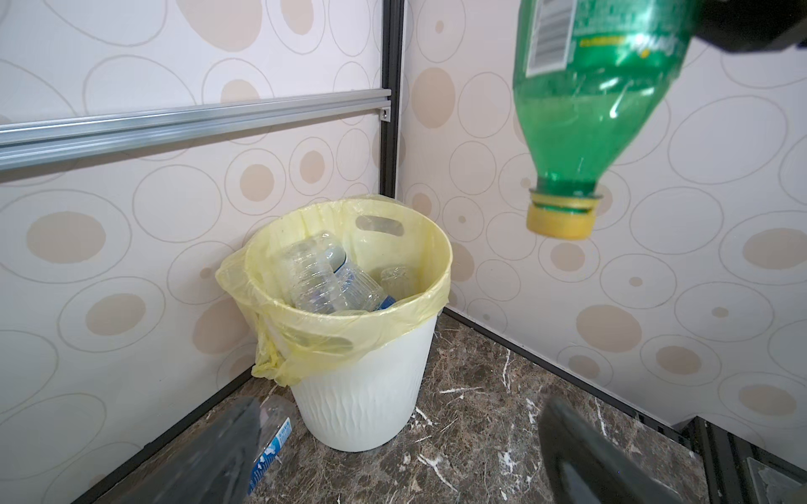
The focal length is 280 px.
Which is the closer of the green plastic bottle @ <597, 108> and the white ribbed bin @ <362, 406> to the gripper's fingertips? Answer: the green plastic bottle
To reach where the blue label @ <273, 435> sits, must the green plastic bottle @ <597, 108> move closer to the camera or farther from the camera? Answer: farther
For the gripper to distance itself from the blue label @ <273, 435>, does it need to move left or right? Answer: right
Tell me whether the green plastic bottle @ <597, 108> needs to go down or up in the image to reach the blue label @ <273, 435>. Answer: down
